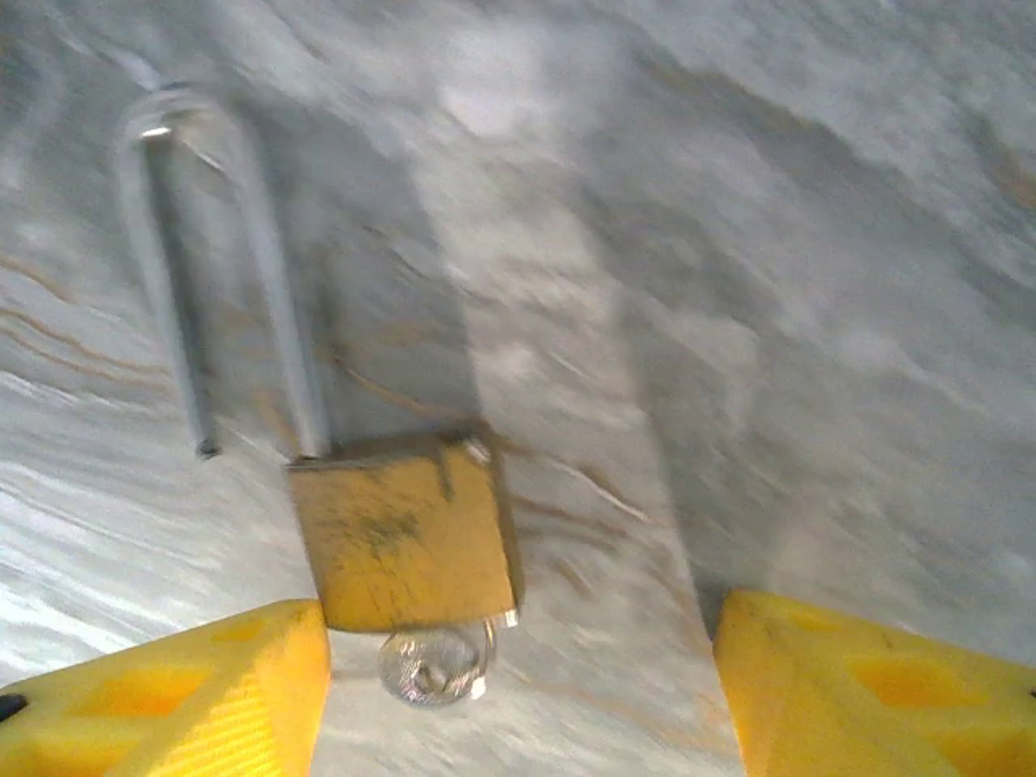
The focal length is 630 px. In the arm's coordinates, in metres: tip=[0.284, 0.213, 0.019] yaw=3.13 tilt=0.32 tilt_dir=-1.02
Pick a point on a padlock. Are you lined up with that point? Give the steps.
Padlock: at (405, 518)
Where the gripper would land: (532, 610)
Offset right in the picture ≈ -0.017 m
Offset up in the picture ≈ 0.018 m
Picture right, in the arm's axes = (cos(yaw), sin(yaw)) = (cos(3.13), sin(3.13)) = (-1.000, 0.012)
Picture up, in the arm's axes = (-sin(yaw), cos(yaw)) = (-0.012, -1.000)
Move = offset right * picture right + offset up * picture up = -0.017 * (-1.000, 0.012) + 0.018 * (-0.012, -1.000) = (0.017, -0.018) m
New position = tip + move = (0.284, 0.213) + (0.017, -0.018) = (0.301, 0.195) m
Length of the move = sqrt(0.017^2 + (-0.018)^2) = 0.025 m
Lined up (within 0.02 m)? 0.025 >= 0.02, so no
